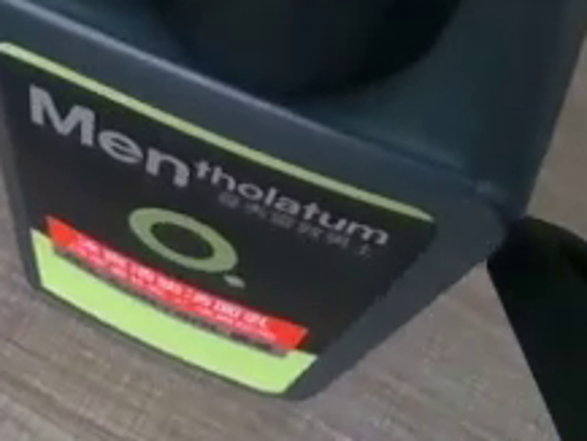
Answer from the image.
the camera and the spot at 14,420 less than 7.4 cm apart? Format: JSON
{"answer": false}
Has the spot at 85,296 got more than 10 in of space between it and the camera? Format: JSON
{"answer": false}
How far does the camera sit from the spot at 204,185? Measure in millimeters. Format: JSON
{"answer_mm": 104}
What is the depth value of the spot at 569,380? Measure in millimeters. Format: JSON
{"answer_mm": 113}
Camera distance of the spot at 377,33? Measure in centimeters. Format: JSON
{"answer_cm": 8.4}
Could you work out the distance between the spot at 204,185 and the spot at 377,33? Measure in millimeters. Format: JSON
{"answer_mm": 29}
